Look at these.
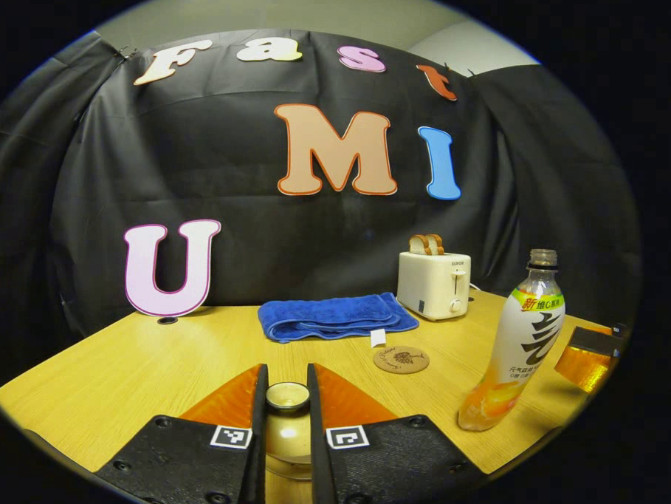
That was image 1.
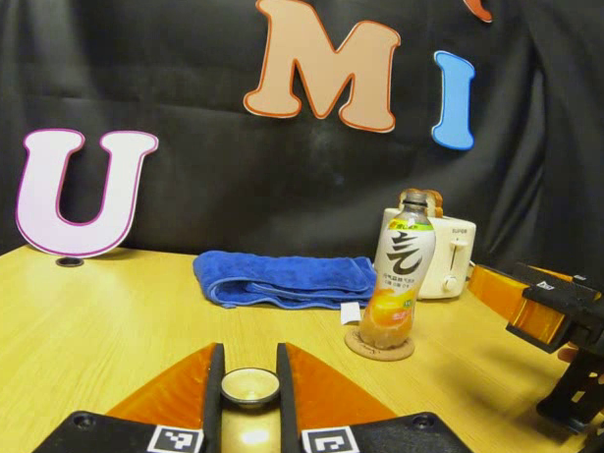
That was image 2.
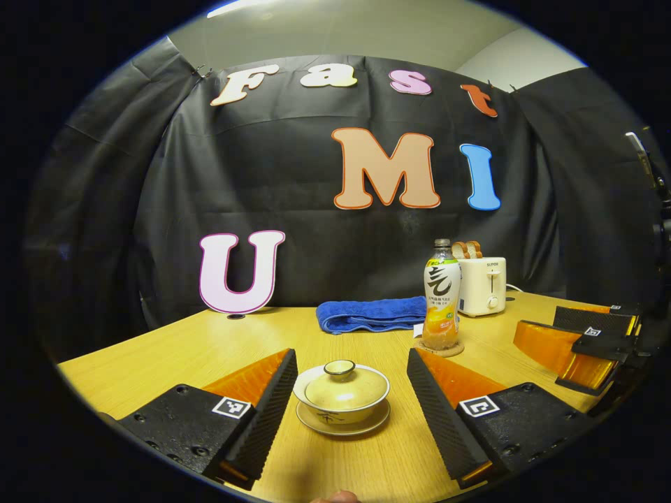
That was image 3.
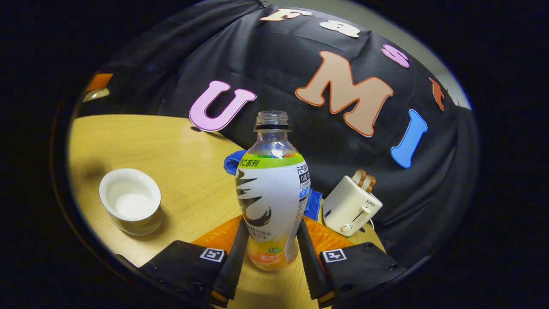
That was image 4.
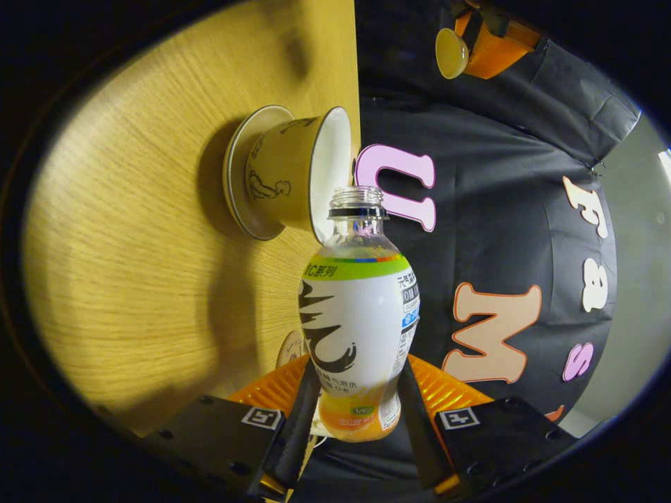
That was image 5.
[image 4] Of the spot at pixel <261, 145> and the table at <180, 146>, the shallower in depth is the spot at pixel <261, 145>.
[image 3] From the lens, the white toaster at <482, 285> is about 442 mm away.
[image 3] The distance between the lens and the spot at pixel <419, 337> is 386 mm.
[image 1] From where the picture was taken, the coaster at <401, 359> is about 322 mm away.
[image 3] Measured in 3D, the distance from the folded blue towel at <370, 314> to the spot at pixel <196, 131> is 1013 mm.
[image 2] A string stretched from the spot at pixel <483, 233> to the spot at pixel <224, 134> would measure 813 mm.
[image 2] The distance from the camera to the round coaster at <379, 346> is 339 mm.
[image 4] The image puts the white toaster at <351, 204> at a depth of 325 mm.
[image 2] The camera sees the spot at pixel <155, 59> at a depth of 510 mm.
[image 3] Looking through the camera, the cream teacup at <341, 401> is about 137 mm away.
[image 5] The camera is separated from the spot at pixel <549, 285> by 487 mm.
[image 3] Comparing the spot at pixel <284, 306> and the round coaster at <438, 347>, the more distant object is the spot at pixel <284, 306>.
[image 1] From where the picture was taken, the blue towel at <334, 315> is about 488 mm away.
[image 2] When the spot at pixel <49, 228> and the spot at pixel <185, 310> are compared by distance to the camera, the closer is the spot at pixel <185, 310>.
